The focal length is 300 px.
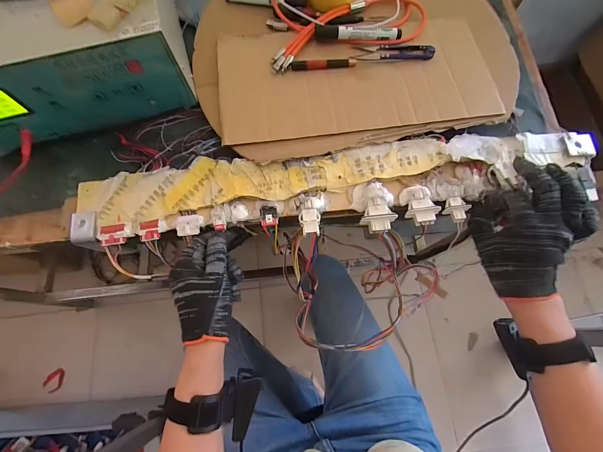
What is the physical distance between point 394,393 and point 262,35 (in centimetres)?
62.3

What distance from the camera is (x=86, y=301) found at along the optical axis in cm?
109.7

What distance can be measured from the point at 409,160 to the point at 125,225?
37.4 cm

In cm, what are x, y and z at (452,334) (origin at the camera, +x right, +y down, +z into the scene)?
(54.0, 38.5, 106.2)

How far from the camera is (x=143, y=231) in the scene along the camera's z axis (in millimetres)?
371

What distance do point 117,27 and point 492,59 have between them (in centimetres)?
49.9

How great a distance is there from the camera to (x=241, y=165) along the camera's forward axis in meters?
0.391

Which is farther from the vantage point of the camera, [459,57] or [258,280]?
[258,280]

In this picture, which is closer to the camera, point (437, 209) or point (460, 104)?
point (437, 209)

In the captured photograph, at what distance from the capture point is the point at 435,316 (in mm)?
1082

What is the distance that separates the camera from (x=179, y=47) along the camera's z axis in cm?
46.3

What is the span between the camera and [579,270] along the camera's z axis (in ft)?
3.769

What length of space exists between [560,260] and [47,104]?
63.8 cm

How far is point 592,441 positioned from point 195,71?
2.145 ft

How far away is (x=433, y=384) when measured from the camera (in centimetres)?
102.4

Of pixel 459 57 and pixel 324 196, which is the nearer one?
pixel 324 196

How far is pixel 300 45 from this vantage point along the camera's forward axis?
44.7 centimetres

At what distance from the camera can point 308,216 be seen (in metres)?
0.360

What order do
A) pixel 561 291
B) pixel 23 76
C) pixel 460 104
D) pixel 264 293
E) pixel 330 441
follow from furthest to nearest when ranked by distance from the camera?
pixel 561 291
pixel 264 293
pixel 330 441
pixel 460 104
pixel 23 76

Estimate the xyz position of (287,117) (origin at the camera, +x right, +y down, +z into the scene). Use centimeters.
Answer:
(-2.0, -15.1, 41.3)

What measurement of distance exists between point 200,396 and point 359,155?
0.337 m

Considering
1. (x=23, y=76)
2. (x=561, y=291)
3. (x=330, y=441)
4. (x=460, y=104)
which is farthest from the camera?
(x=561, y=291)

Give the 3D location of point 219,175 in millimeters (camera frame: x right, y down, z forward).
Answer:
(-108, -66, 390)
